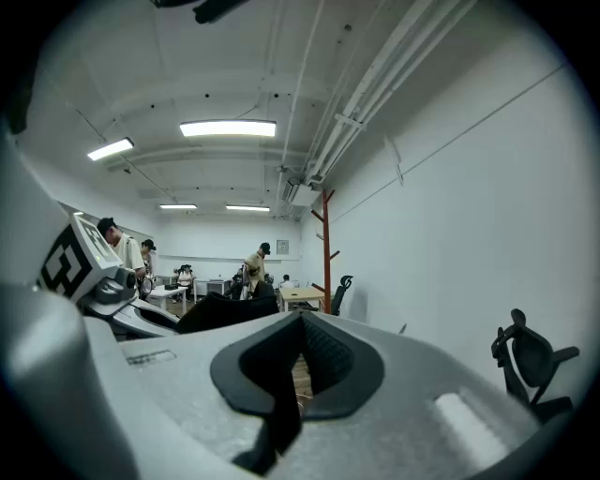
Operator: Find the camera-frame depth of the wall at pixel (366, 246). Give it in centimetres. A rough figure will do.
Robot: 180
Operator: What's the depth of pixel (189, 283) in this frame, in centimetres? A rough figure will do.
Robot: 382
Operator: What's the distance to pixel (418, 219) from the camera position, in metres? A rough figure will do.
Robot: 1.06
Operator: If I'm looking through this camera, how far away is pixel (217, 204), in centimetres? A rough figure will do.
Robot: 430
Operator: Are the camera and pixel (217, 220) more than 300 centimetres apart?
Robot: Yes
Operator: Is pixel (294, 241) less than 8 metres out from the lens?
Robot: Yes
